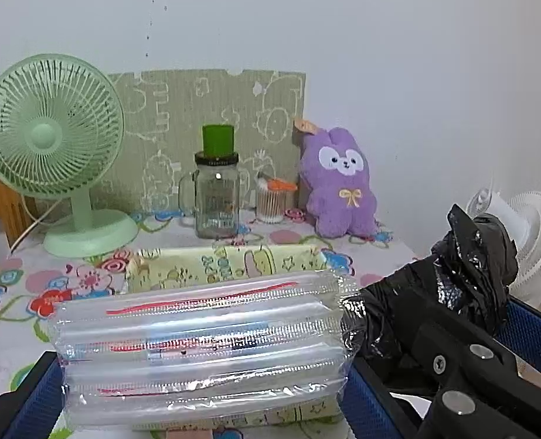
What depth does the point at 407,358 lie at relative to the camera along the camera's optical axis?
116 mm

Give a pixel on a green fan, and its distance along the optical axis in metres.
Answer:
[51, 140], 0.398 metres

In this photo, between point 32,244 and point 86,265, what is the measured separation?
0.515ft

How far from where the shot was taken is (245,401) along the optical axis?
0.339ft

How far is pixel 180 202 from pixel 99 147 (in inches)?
11.01

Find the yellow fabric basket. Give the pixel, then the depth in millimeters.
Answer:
(227, 260), 364 millimeters

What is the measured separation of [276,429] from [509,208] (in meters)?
0.72

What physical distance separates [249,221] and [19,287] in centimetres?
42.2

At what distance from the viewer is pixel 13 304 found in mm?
381

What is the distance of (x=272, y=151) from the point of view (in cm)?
72.0

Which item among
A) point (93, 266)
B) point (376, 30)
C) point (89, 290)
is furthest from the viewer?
point (376, 30)

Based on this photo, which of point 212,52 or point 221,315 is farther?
point 212,52

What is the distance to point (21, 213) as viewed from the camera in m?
0.59

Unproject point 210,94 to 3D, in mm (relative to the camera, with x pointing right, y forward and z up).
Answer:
(-105, 650, 239)

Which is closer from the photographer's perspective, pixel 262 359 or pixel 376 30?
pixel 262 359

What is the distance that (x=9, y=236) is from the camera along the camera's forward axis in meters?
0.61

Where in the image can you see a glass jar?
(218, 199)

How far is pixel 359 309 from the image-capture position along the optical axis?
0.12 metres

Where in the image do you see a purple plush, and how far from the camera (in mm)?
[341,187], 635 mm

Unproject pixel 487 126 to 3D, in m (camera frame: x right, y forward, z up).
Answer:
(0.581, 0.804, 0.254)

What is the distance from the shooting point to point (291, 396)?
0.346 feet
